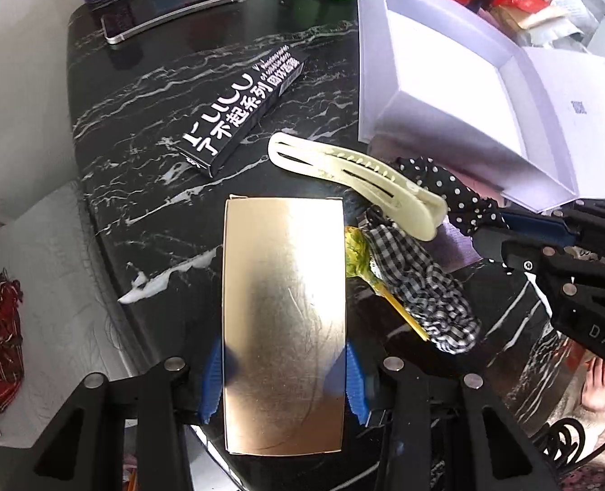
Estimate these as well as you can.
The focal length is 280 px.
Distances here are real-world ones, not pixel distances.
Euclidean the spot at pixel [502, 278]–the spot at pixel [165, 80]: 315 mm
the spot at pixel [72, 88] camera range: 148 mm
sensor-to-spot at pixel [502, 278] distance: 193 mm
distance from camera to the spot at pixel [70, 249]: 372 mm
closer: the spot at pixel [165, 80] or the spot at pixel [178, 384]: The spot at pixel [178, 384]
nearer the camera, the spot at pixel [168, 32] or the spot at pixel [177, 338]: The spot at pixel [177, 338]
